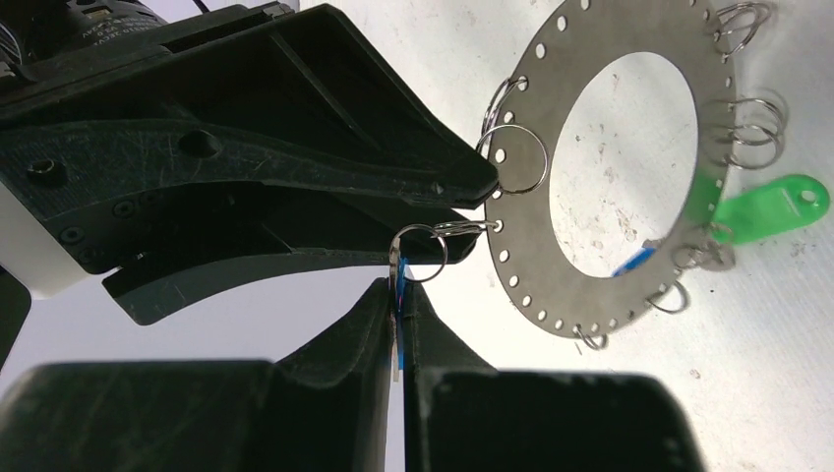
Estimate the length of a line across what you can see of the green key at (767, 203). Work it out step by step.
Physical span ≈ 2.3 cm
Edges: (762, 185), (777, 234)
Span in pixels = √((777 − 762)² + (234 − 185)²) = 51 px
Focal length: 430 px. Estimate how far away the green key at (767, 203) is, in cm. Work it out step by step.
Depth = focal length × physical span ÷ span in pixels = 430 × 2.3 ÷ 51 = 19.4 cm
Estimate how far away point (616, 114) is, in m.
0.249
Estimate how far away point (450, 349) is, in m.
0.085
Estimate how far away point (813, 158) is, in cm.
17.2
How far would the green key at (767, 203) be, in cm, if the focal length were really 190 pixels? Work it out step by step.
Depth = focal length × physical span ÷ span in pixels = 190 × 2.3 ÷ 51 = 8.6 cm
